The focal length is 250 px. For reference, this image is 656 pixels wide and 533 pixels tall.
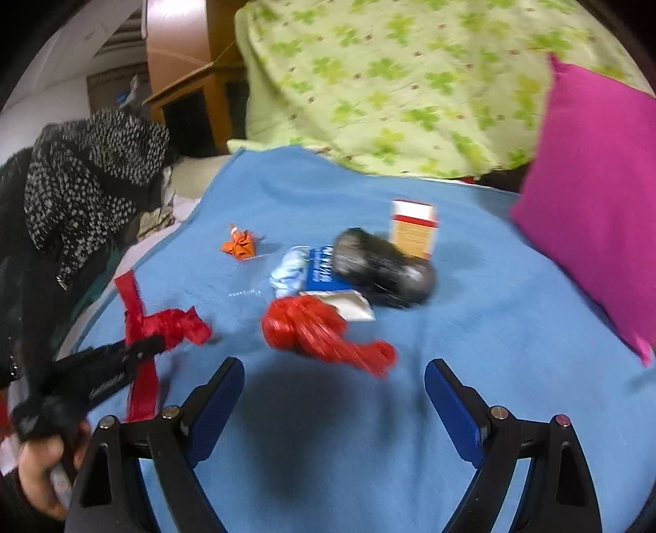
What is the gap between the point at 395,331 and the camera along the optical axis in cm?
23.6

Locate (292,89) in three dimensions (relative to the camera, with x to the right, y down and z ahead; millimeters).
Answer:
(-128, -657, 628)

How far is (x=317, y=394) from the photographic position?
20.1 cm

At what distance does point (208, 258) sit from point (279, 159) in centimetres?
32.3

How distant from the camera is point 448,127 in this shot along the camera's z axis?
60.2 centimetres

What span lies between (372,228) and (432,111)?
0.582 metres

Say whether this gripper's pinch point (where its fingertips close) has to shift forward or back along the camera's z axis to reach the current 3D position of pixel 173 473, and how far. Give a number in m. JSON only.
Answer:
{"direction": "back", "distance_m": 0.088}

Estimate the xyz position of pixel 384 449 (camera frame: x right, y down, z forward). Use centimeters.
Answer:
(3.9, 11.9, 15.8)

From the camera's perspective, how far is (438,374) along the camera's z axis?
0.316 feet

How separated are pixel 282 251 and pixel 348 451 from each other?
0.281m

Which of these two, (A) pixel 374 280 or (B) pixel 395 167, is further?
(B) pixel 395 167

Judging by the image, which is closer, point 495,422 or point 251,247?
point 495,422

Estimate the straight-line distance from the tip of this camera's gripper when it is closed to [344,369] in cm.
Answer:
9.3

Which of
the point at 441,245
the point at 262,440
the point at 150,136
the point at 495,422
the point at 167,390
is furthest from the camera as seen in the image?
the point at 150,136

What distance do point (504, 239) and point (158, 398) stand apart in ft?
1.719

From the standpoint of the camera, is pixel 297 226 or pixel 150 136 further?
pixel 150 136

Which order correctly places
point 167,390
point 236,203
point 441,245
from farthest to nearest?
point 236,203
point 441,245
point 167,390

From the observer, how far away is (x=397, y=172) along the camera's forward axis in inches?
25.24

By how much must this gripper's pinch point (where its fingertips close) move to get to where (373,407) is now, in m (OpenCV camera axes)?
(0.032, 0.058, 0.055)

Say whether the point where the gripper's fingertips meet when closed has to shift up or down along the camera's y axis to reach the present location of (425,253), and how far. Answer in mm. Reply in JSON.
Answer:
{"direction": "up", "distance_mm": 75}

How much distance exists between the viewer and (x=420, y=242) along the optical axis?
0.251 metres

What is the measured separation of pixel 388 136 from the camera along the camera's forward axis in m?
0.644

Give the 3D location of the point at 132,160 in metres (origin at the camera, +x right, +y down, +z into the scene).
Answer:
(-0.610, -0.396, 0.513)

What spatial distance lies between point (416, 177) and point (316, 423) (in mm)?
627

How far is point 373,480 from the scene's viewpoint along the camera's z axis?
0.141 m

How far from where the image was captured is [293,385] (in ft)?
0.686

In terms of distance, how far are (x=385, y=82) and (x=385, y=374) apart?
2.895 ft
